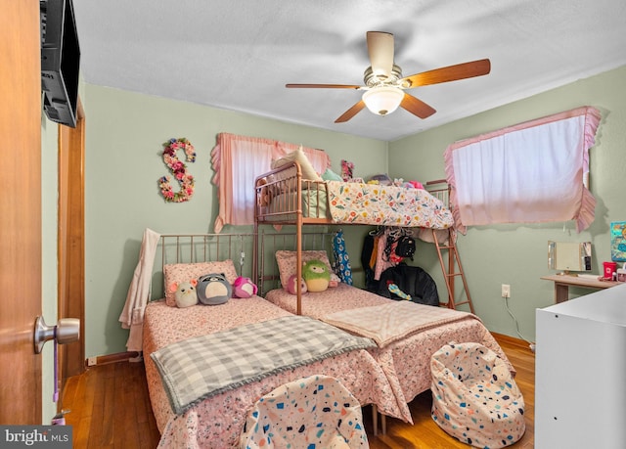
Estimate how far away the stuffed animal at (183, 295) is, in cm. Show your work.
Edges: (169, 291), (196, 291)
True size ≈ 23.0 cm
Size in the image = 196 - 169 = 27 px
Focal length ≈ 310 px
Distance from the camera = focal length · true size / size in the image = 310 · 23.0 / 27 = 264.1 cm
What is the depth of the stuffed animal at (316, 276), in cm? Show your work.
Edges: (316, 259), (316, 292)
True size ≈ 33.8 cm
Size in the image = 292 - 259 = 33 px
Distance from the camera = focal length · true size / size in the image = 310 · 33.8 / 33 = 317.5 cm
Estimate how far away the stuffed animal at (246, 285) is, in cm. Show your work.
Edges: (232, 287), (257, 287)
True size ≈ 23.7 cm
Size in the image = 257 - 232 = 25 px
Distance from the camera = focal length · true size / size in the image = 310 · 23.7 / 25 = 293.9 cm
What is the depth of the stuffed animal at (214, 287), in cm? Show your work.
Edges: (196, 288), (232, 288)
True size ≈ 31.1 cm
Size in the image = 232 - 196 = 36 px
Distance from the camera = focal length · true size / size in the image = 310 · 31.1 / 36 = 267.8 cm
